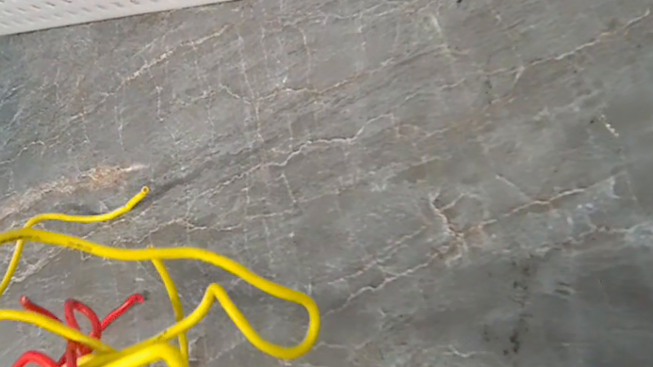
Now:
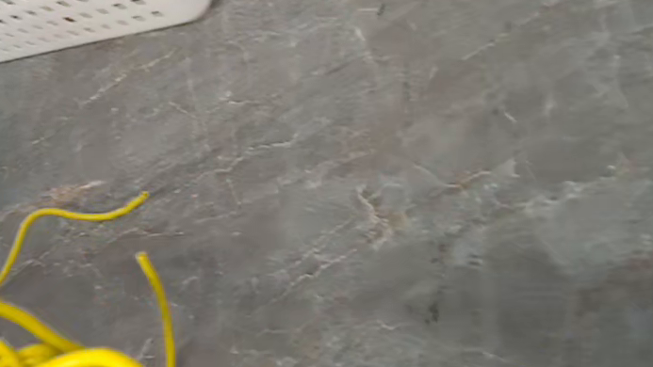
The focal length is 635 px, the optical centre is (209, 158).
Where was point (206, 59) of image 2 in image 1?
[261, 40]
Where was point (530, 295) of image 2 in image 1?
[629, 334]
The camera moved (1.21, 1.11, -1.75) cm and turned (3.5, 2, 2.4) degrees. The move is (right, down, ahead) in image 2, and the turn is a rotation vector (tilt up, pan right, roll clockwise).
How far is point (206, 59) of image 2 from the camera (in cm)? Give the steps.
Match in image 1: (261, 40)
Lens distortion: small, but non-square pixels can throw off triangulation
Depth ≈ 29.1 cm
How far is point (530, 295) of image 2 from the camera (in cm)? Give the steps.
Match in image 1: (629, 334)
Lens distortion: small, but non-square pixels can throw off triangulation
Depth ≈ 18.1 cm
